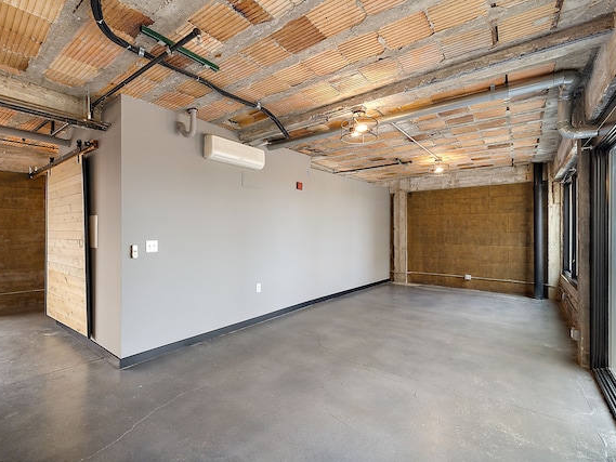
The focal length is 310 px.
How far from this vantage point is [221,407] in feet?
7.80

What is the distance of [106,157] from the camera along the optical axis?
10.6 feet

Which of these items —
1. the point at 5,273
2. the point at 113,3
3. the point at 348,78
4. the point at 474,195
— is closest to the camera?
the point at 113,3

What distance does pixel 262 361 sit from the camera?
10.6ft

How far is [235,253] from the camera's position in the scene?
421cm

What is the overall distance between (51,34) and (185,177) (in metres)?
1.69

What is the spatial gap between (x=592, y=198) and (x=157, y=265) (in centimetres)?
439

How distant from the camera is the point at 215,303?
13.0ft

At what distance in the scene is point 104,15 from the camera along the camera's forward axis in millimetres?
1974

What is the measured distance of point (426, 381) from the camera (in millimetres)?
2854

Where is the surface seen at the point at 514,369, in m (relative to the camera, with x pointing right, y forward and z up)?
(2.00, 3.11, -1.35)

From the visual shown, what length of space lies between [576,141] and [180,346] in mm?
4841

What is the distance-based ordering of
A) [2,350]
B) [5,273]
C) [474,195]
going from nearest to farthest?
[2,350] → [5,273] → [474,195]

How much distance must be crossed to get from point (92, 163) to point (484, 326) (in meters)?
5.45

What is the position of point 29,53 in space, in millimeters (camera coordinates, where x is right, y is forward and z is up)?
(-2196, 2395, 1400)

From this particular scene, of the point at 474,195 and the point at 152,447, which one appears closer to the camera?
the point at 152,447

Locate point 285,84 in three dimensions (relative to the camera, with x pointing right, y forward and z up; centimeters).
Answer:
(-22, 302, 141)

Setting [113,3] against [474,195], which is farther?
[474,195]

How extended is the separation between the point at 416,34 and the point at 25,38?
2.83m

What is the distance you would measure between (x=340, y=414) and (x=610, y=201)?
2.90m

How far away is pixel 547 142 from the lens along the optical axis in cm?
496

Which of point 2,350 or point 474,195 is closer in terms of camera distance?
point 2,350

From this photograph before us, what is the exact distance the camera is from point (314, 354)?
345 centimetres
